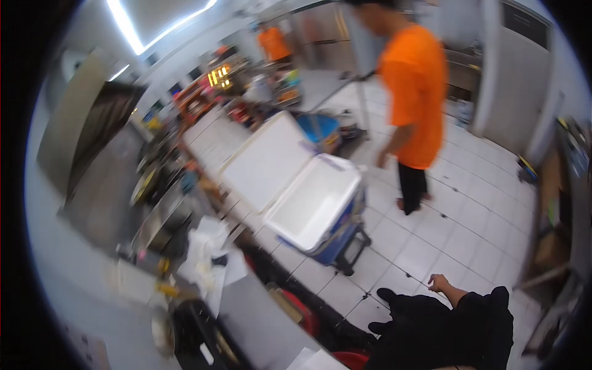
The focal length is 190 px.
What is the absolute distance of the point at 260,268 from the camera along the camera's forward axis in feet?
4.573

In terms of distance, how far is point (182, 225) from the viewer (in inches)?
39.78

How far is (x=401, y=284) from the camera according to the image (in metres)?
1.108

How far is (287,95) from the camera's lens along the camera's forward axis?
1.491m

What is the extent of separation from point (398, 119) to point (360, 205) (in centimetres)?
44.9

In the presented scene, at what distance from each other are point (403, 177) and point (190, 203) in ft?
4.681

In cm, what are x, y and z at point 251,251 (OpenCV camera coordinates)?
(-56.1, 60.1, 153.9)

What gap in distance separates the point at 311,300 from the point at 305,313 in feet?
1.354

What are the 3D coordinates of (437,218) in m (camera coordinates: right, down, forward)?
(0.990, 0.281, 1.278)

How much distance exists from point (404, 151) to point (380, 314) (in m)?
1.109

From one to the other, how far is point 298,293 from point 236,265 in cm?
66.1

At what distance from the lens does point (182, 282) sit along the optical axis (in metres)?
0.752

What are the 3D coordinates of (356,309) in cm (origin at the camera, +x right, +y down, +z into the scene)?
(30.7, 91.2, 113.4)

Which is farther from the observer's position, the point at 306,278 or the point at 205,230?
the point at 306,278

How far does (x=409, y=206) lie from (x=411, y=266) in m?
0.454

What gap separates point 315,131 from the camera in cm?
155.1

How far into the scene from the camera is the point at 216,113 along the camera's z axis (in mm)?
3964

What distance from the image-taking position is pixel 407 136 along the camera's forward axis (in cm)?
70.4

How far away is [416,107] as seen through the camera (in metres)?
0.548

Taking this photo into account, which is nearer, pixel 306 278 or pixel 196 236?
pixel 196 236
